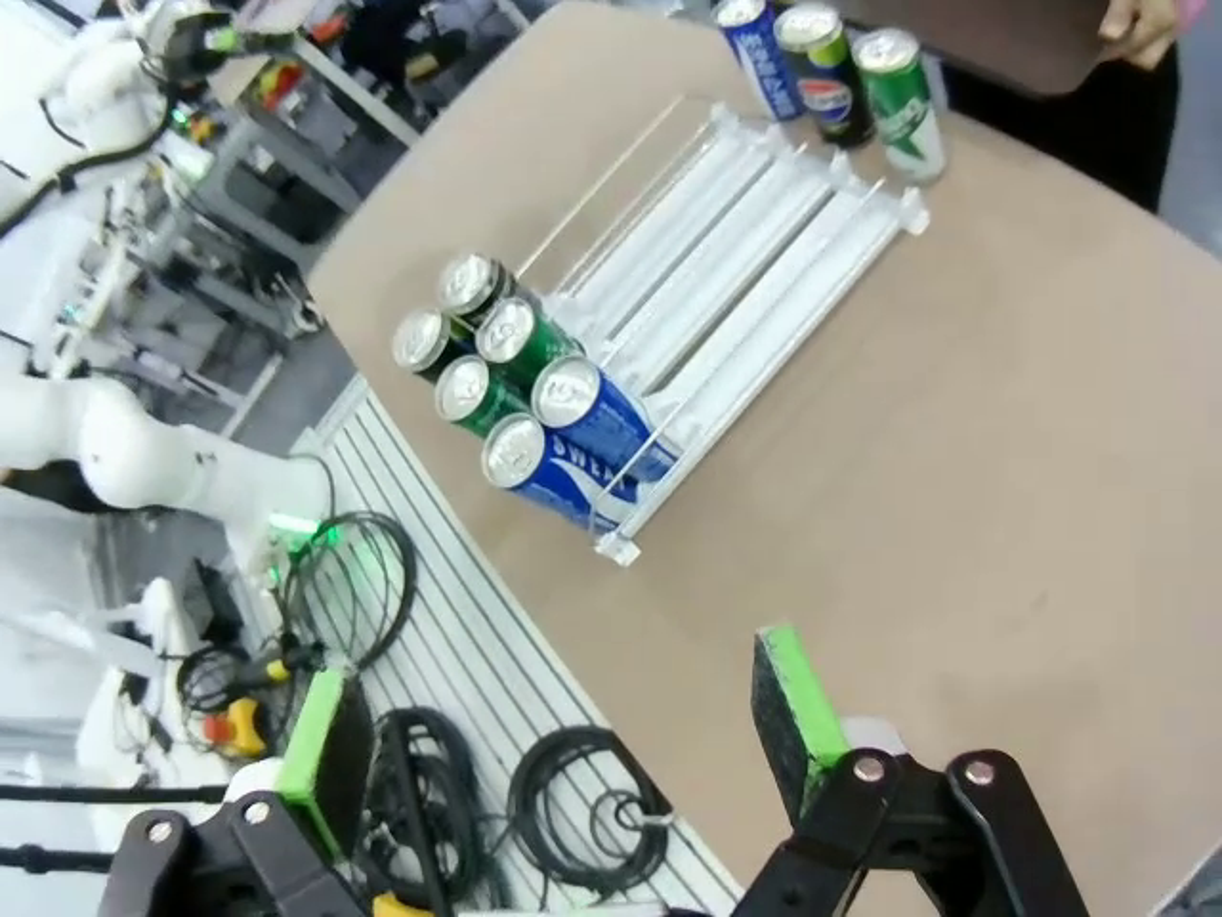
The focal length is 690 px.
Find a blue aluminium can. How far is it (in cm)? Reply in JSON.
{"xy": [531, 463], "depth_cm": 44.0}
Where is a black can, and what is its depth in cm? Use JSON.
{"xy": [812, 37], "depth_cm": 44.7}
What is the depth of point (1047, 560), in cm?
39.2
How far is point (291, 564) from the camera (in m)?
0.930
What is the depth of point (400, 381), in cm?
75.2
